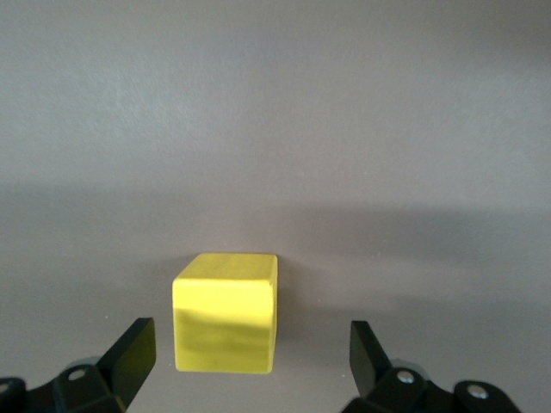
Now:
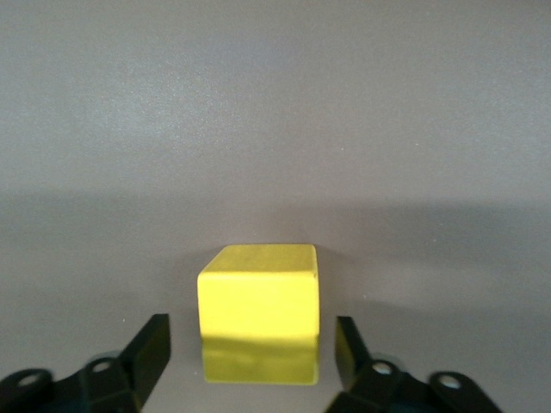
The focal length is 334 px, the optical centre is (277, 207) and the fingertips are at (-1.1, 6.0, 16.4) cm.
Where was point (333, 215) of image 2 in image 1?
[297, 224]
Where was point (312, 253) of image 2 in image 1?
[273, 262]
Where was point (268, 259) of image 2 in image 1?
[234, 268]
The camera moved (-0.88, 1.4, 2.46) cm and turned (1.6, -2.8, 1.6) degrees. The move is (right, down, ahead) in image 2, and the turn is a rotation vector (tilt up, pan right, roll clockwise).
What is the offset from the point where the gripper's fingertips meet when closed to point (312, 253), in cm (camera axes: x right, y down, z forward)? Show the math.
In image 1: (273, 262)
Lens distortion: small
With the camera's turn undone = (273, 262) rotated by (-1.6, 2.8, -1.6) degrees = (291, 272)
Shift in x = 291 − 312 = -21 px
Pixels from centre = 291 − 277 = 14 px
Depth = (focal length × move right − pixels from centre × move ahead) / shift = (334 × (-0.88) − 14 × 2.46) / (-21) = (-293.92 − 34.44) / (-21) = -328.36 / (-21) = 15.6 cm
Right of the camera = (x − centre x) × depth / focal length = (312 − 277) × 15.6 / 334 = 1.6 cm
Down from the camera = (y − centre y) × depth / focal length = (253 − 207) × 15.6 / 334 = 2.1 cm
Offset = (right, down, depth) − fingertips = (1.6, 2.1, 15.6) − (-1.1, 6.0, 16.4) = (2.7, -3.9, -0.8) cm
If I closed now, would that point be between the fingertips? no
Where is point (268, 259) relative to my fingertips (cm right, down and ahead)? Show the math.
In image 1: (234, 268)
Lens distortion: small
With the camera's turn undone = (234, 268) rotated by (-1.6, 2.8, -1.6) degrees = (252, 278)
Shift in y = 278 − 259 = 19 px
Pixels from centre = 278 − 207 = 71 px
Depth = (focal length × move down − pixels from centre × move ahead) / shift = (334 × 1.4 − 71 × 2.46) / 19 = (467.6 − 174.66) / 19 = 292.94 / 19 = 15.4 cm
Right of the camera = (x − centre x) × depth / focal length = (268 − 277) × 15.4 / 334 = -0.4 cm
Down from the camera = (y − centre y) × depth / focal length = (259 − 207) × 15.4 / 334 = 2.4 cm
Offset = (right, down, depth) − fingertips = (-0.4, 2.4, 15.4) − (-1.1, 6.0, 16.4) = (0.7, -3.6, -1.0) cm
If I closed now, would that point be between the fingertips? no
